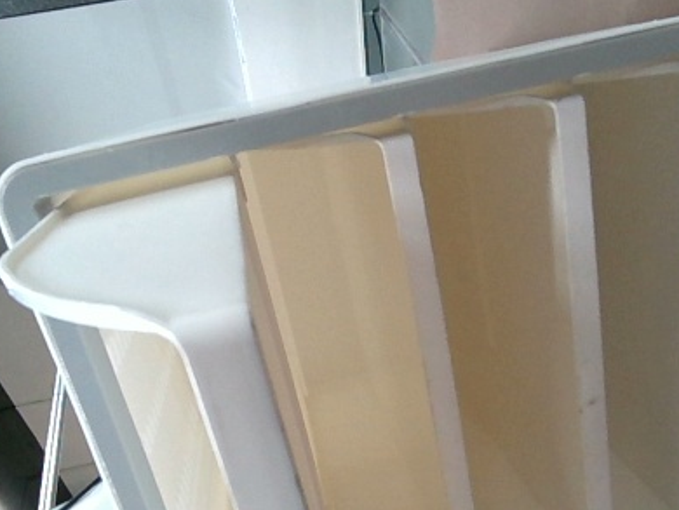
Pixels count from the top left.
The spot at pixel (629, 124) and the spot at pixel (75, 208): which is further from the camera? The spot at pixel (629, 124) is further away.
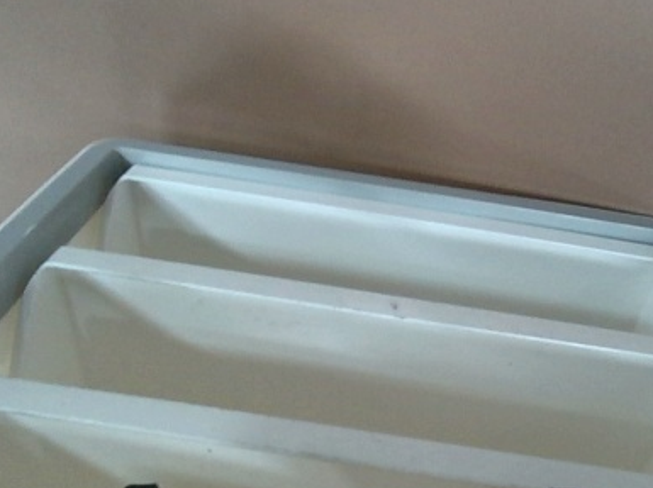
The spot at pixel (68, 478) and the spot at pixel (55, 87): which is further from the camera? The spot at pixel (55, 87) is further away.
